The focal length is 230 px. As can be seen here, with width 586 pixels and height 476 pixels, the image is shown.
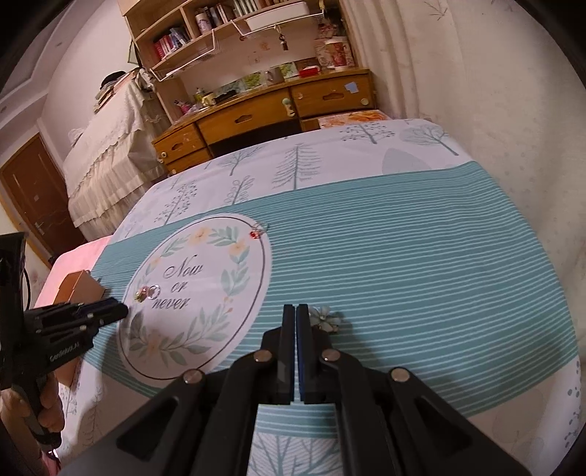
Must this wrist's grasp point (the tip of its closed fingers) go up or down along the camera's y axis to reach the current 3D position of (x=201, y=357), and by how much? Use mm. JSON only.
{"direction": "down", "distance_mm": 41}

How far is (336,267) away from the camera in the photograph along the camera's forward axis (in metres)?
0.16

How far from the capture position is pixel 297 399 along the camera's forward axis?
0.355 feet

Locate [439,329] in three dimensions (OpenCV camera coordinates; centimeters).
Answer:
(8.7, 4.6, 10.8)

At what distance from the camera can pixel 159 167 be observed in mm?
1164

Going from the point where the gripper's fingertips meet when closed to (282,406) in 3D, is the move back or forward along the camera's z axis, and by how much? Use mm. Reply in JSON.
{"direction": "back", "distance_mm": 22}

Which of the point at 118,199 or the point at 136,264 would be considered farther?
the point at 118,199

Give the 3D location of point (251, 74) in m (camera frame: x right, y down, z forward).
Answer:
(-0.282, -1.164, 1.109)

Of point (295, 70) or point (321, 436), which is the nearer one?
point (321, 436)

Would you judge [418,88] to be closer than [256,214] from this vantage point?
No

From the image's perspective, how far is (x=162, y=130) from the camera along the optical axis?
3.689 ft

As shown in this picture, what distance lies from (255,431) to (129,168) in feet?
4.86

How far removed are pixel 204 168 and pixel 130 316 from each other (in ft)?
1.07

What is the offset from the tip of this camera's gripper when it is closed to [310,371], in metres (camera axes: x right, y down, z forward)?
(0.005, 0.007, -0.055)

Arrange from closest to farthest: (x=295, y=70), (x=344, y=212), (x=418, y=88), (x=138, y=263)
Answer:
(x=344, y=212) < (x=138, y=263) < (x=418, y=88) < (x=295, y=70)

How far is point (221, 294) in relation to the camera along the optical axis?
0.18m

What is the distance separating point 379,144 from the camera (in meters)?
0.27

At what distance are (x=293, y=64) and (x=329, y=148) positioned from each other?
49.02 inches

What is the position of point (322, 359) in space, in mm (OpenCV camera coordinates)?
(11, 41, 78)

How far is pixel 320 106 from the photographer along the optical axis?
804mm

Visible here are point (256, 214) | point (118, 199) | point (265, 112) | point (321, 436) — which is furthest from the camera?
point (118, 199)

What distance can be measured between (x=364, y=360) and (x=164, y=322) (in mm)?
171

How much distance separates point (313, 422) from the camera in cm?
9.7

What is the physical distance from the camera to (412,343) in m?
0.11

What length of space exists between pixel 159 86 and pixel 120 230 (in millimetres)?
1245

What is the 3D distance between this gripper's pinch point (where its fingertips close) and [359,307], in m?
0.04

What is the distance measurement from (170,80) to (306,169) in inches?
61.06
